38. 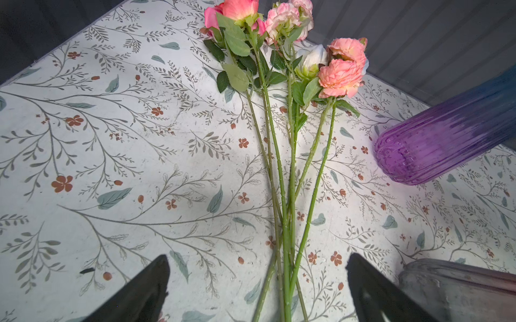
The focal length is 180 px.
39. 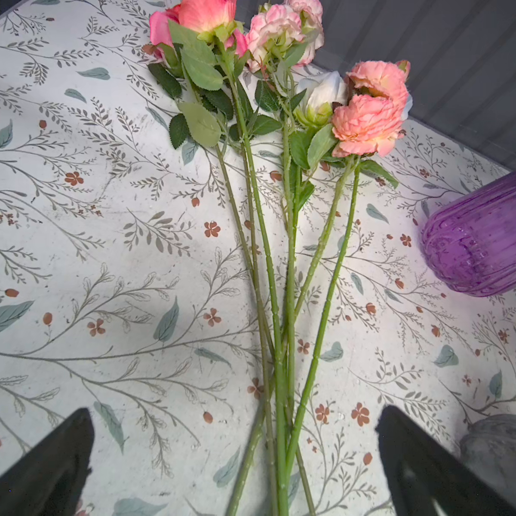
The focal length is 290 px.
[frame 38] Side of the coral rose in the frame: right.
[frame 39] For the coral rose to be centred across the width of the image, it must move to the left.
